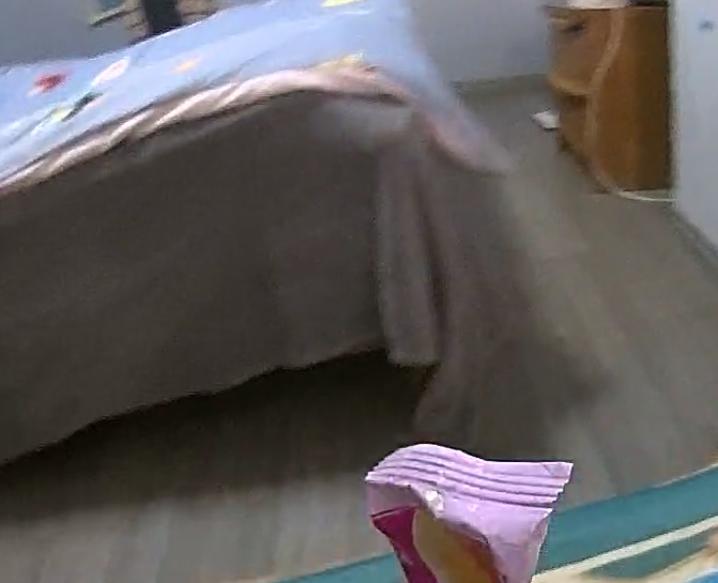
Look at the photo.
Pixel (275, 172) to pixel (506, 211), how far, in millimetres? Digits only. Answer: 959
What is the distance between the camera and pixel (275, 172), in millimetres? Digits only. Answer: 778
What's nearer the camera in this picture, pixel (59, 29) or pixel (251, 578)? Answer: pixel (251, 578)
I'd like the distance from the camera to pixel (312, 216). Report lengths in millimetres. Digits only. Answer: 782
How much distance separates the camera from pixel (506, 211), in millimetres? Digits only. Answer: 1616
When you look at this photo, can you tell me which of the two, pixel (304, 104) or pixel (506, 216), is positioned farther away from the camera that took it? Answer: pixel (506, 216)
